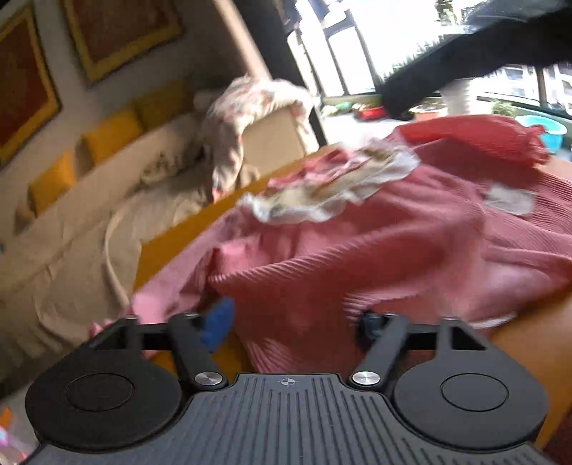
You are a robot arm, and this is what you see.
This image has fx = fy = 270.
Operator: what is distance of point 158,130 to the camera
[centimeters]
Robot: 125.5cm
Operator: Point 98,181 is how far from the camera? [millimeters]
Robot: 1208mm
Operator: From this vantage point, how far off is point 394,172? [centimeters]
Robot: 27.3cm
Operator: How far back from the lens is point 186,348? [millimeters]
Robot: 72mm
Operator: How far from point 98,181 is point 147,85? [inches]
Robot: 25.7in
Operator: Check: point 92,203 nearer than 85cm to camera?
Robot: No
